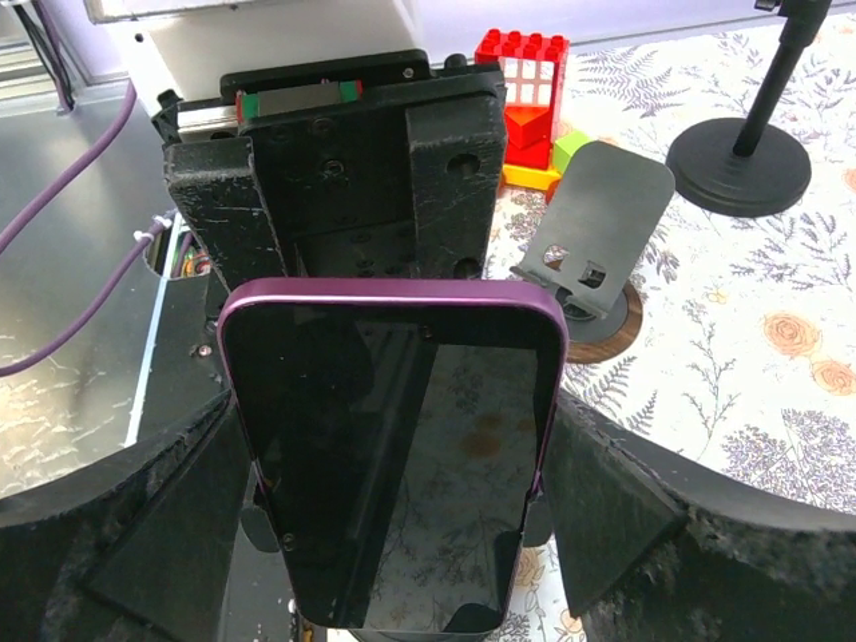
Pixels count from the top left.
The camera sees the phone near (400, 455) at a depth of 0.13 m.
